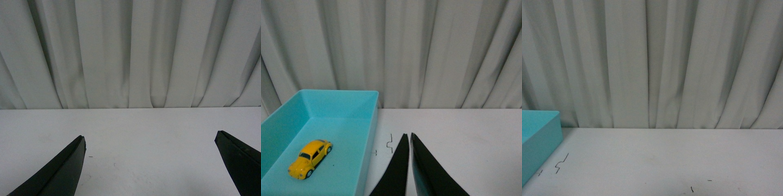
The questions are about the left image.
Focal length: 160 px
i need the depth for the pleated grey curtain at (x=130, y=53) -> 0.466 meters
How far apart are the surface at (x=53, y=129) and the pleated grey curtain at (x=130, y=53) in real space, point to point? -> 0.334 meters
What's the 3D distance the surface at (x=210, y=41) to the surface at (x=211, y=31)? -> 0.029 meters
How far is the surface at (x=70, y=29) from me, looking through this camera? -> 0.450 meters
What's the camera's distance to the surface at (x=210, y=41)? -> 0.472 meters
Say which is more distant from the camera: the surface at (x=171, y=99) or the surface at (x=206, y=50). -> the surface at (x=171, y=99)
